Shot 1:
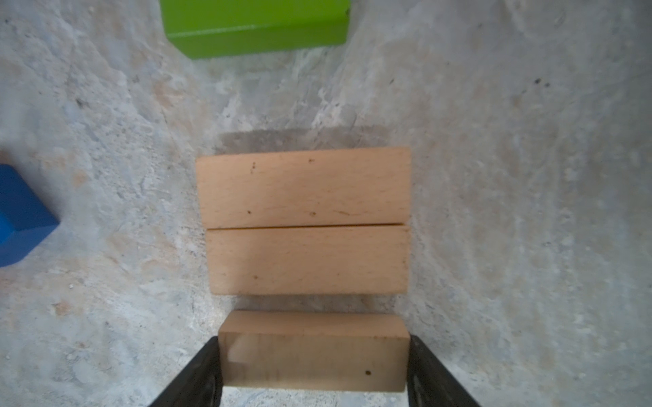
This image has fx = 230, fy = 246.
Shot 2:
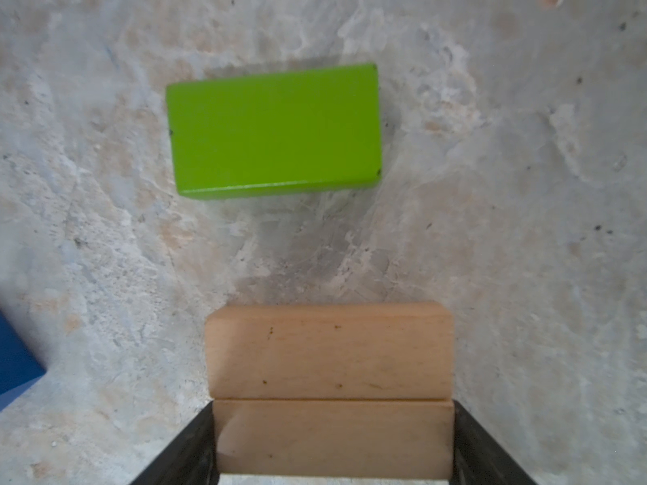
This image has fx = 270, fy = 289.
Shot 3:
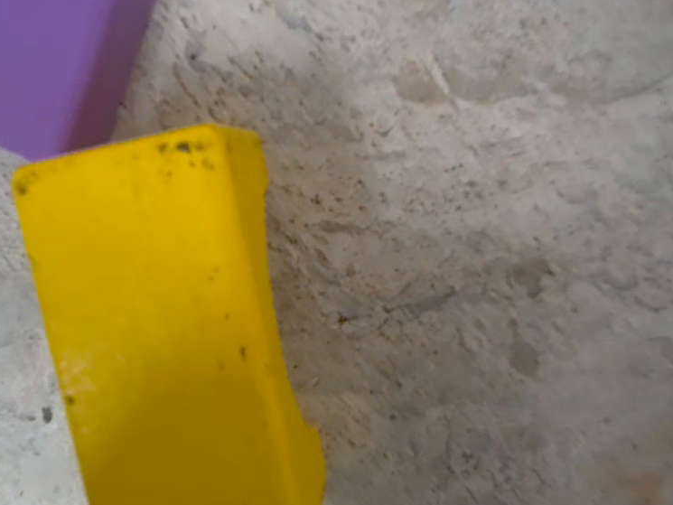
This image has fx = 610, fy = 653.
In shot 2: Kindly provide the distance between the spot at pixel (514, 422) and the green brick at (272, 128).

around 12.2 cm

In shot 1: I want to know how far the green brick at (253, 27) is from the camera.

around 7.3 cm

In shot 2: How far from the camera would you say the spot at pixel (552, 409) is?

around 8.9 cm

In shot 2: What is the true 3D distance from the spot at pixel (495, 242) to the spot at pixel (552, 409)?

around 5.9 cm

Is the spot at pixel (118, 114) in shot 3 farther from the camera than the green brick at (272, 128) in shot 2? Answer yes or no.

yes

